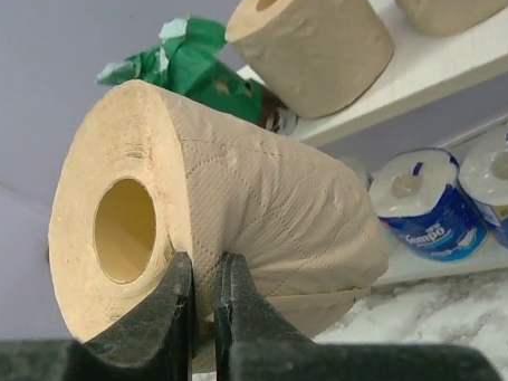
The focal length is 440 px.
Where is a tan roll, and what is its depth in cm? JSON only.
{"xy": [250, 206], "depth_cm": 15.0}
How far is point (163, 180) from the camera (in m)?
0.148
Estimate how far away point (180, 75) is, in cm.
38.2
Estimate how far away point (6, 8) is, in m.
0.647
